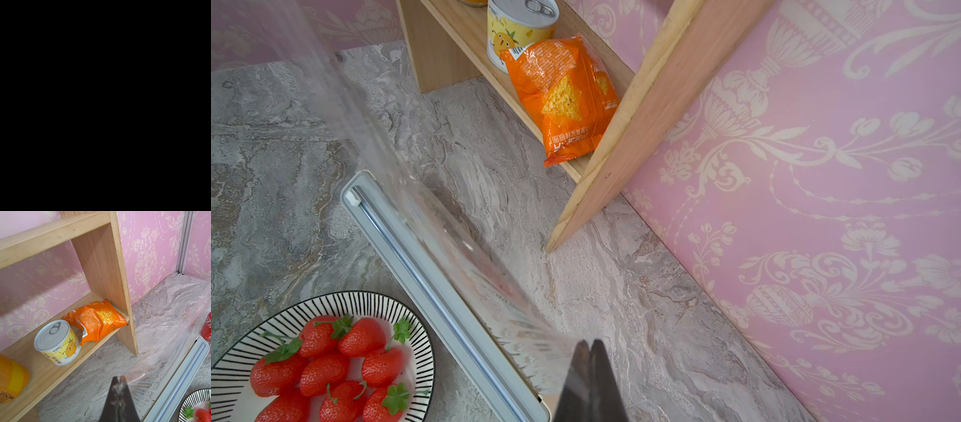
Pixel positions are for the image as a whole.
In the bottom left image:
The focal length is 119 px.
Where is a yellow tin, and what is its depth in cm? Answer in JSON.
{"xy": [56, 342], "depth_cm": 23.3}
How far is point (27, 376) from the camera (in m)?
0.246
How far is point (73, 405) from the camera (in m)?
0.401
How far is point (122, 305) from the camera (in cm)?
31.0
